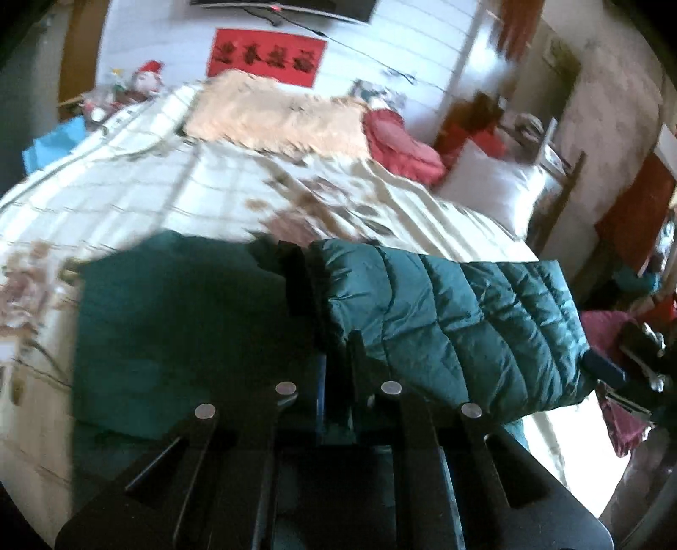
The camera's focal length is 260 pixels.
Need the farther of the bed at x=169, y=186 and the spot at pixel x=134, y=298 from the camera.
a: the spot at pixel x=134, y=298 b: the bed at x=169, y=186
b: the bed at x=169, y=186
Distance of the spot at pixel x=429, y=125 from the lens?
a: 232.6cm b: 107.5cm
b: 107.5cm
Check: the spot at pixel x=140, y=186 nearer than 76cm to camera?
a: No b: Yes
b: Yes
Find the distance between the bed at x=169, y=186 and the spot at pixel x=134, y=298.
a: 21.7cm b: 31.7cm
b: 31.7cm
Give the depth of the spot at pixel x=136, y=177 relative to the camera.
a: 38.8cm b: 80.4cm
a: 38.8cm
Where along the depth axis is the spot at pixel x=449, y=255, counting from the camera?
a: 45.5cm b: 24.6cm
a: 45.5cm
